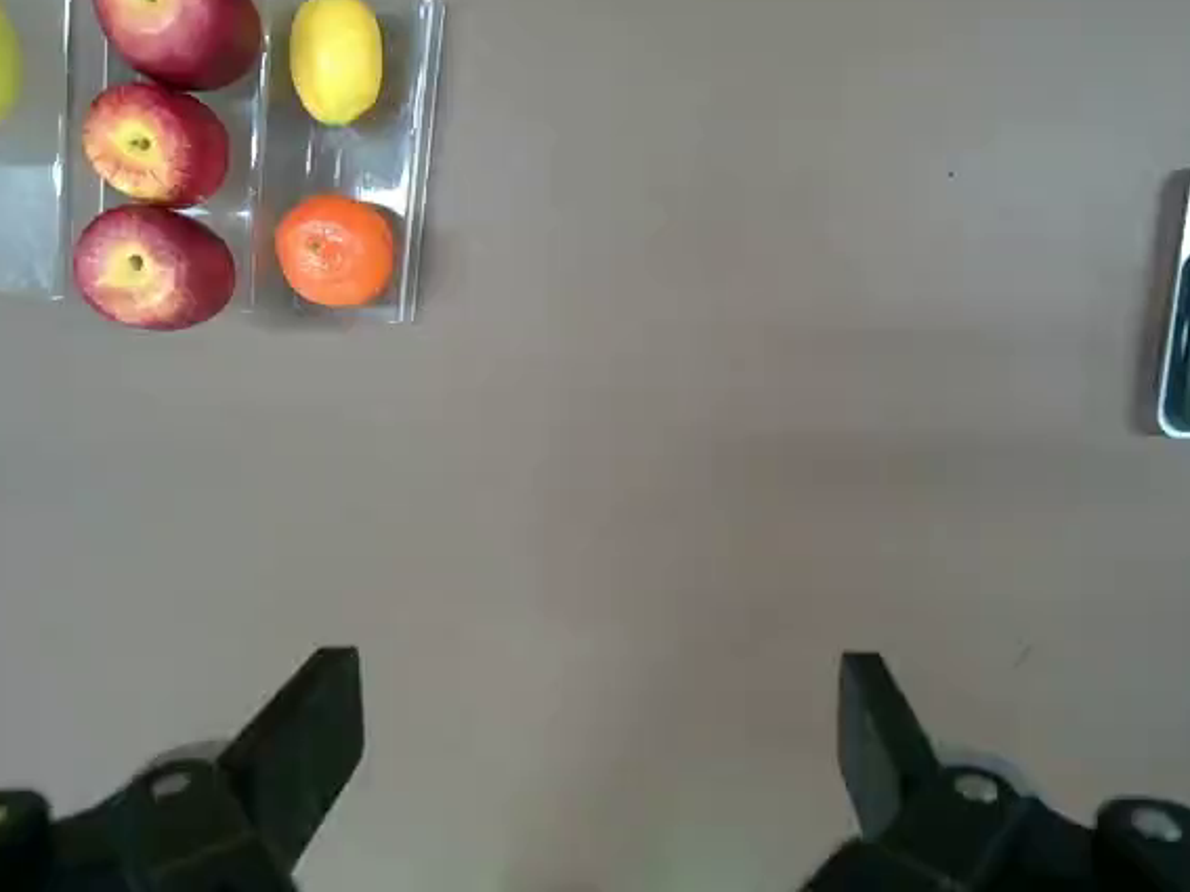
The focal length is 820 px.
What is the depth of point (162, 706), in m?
0.68
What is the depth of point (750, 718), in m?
0.68
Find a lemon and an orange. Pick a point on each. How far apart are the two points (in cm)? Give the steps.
Lemon: at (334, 55), depth ≈ 50.1 cm
Orange: at (334, 250), depth ≈ 52.4 cm
Offset across the image ≈ 11.7 cm
Depth offset = 52.4 − 50.1 = 2.3 cm
Straight-line distance = √(offset across the image² + depth offset²) = √(11.7² + 2.3²) = 11.9 cm
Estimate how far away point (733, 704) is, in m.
0.68
